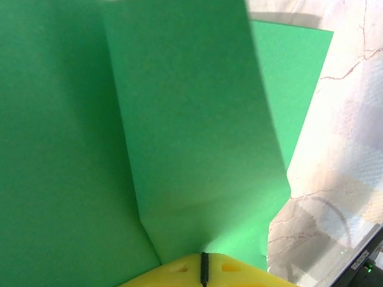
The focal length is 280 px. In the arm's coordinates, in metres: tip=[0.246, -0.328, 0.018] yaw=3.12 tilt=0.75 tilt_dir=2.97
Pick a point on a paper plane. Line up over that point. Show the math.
Paper plane: pixel (185, 133)
Where the gripper would land: (197, 263)
Offset right in the picture ≈ -0.004 m
Offset up in the picture ≈ 0.051 m
Picture right, in the arm's axes = (cos(yaw), sin(yaw)) = (cos(3.12), sin(3.12)) = (-1.000, 0.022)
Picture up, in the arm's axes = (-sin(yaw), cos(yaw)) = (-0.022, -1.000)
Move = offset right × picture right + offset up × picture up = -0.004 × (-1.000, 0.022) + 0.051 × (-0.022, -1.000) = (0.003, -0.051) m
Target = tip + move = (0.246, -0.328) + (0.003, -0.051) = (0.249, -0.379) m
Length of the move = √(0.003² + (-0.051)²) = 0.051 m
Already lined up (within 0.02 m)? 0.051 ≥ 0.02, so no
